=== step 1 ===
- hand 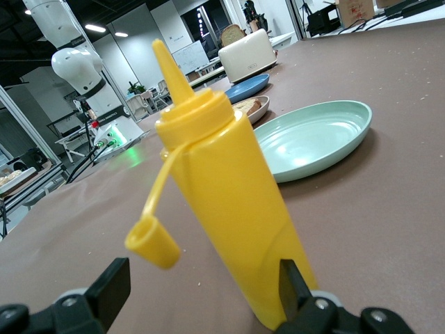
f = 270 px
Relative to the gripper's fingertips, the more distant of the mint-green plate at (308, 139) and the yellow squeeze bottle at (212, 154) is the mint-green plate.
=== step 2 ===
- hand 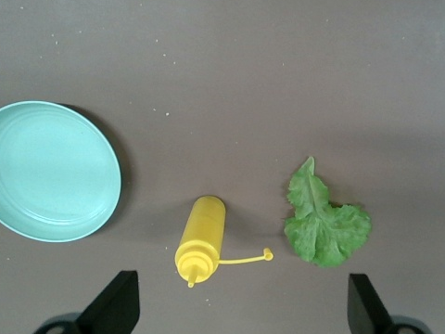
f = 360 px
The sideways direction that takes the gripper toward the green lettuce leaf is right.
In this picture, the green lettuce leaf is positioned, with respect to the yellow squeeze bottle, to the right.
